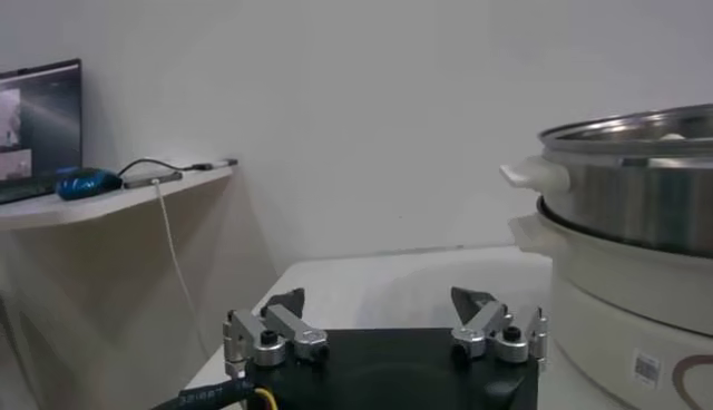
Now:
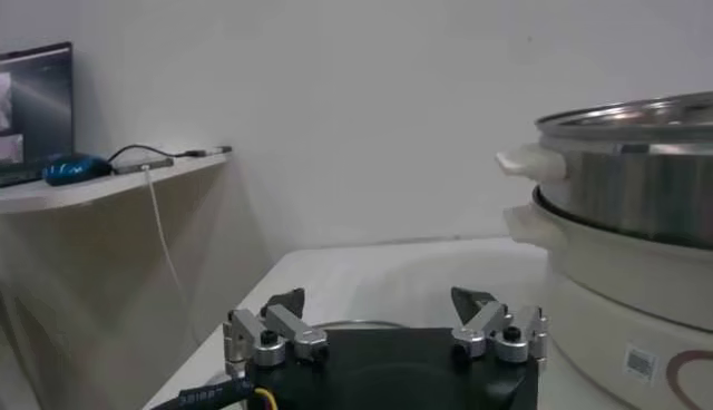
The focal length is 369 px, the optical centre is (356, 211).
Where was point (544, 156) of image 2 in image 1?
[548, 169]
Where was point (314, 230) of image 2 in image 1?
[319, 241]
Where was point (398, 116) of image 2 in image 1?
[401, 128]
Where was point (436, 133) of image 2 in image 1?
[438, 144]
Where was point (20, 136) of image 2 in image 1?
[29, 151]
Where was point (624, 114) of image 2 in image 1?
[623, 126]
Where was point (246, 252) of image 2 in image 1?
[252, 263]
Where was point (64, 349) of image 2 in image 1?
[67, 362]
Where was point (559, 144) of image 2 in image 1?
[562, 157]
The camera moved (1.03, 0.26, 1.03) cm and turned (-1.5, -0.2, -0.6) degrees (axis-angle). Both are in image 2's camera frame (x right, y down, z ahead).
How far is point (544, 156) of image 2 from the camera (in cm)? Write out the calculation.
In image 1: (548, 169)
Lens distortion: small
With the camera's turn undone = (548, 169) rotated by (1.5, 0.2, 0.6) degrees = (551, 161)
Shift in x = 551 - 544 = 7 px, too small to triangulate
Depth ≈ 29.7 cm
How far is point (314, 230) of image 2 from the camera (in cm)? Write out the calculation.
In image 1: (319, 241)
Lens distortion: small
With the camera's turn undone = (319, 241) rotated by (1.5, 0.2, 0.6) degrees = (320, 231)
Shift in x = 320 - 314 = 6 px, too small to triangulate
Depth ≈ 73.8 cm
